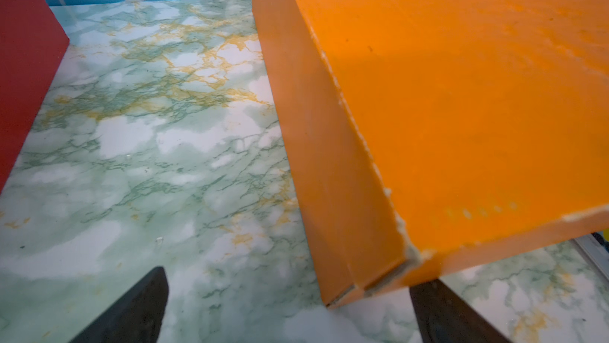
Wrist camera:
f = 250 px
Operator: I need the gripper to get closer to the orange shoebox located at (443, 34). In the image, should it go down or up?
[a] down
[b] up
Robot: b
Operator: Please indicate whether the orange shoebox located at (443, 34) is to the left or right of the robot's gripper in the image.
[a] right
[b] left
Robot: a
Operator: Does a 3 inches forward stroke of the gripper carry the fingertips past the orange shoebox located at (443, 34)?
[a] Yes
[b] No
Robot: a
